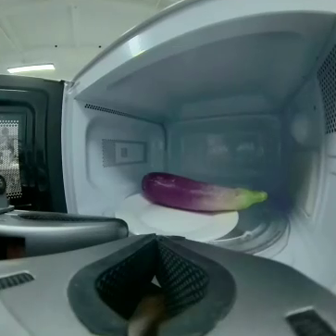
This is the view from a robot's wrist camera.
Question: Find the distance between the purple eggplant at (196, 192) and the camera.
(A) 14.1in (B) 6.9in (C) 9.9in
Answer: (B) 6.9in

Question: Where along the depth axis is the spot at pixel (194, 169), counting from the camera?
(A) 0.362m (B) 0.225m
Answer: (A) 0.362m

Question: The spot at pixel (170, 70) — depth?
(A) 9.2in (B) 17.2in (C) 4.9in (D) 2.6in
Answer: (C) 4.9in

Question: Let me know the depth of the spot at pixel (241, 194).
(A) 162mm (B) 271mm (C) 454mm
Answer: (A) 162mm

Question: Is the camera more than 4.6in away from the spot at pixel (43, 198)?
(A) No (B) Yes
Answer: (B) Yes

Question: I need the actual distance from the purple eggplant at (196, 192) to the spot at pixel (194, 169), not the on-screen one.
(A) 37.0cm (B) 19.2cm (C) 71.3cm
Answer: (B) 19.2cm

